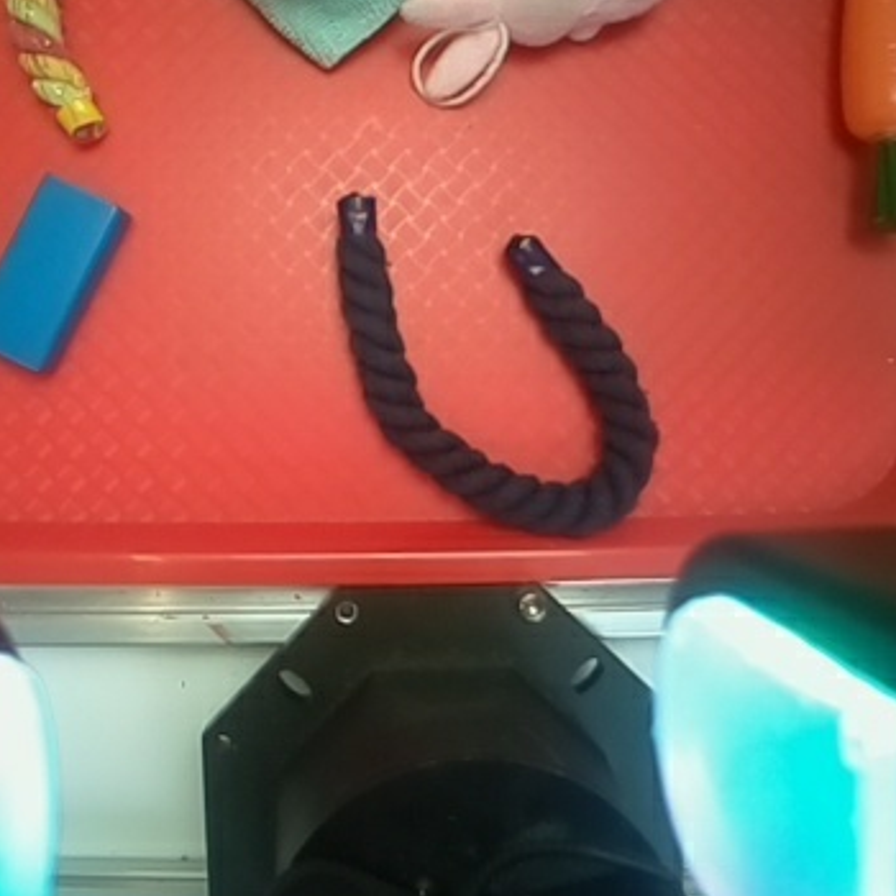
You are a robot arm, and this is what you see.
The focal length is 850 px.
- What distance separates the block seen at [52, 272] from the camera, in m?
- It's 0.273 m away.
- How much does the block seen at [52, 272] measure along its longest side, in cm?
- Around 6.2 cm, longest side.
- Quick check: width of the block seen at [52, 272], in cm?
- Something like 3.1 cm.
